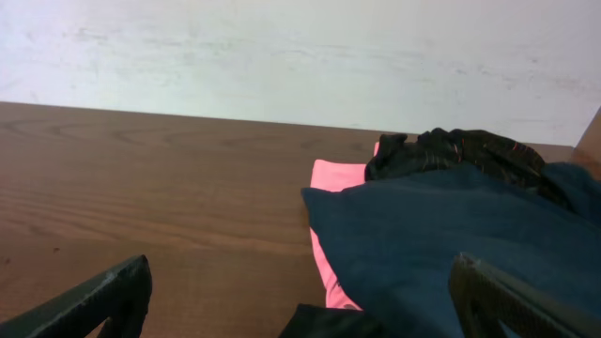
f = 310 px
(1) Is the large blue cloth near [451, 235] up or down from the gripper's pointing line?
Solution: down
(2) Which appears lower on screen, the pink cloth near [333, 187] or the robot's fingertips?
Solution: the robot's fingertips
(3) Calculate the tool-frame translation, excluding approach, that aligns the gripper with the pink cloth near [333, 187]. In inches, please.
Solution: right: 1.9 inches / down: 5.0 inches
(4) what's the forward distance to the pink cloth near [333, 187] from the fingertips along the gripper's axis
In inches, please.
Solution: 11.8 inches
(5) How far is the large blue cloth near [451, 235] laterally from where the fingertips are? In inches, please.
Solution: right: 5.8 inches
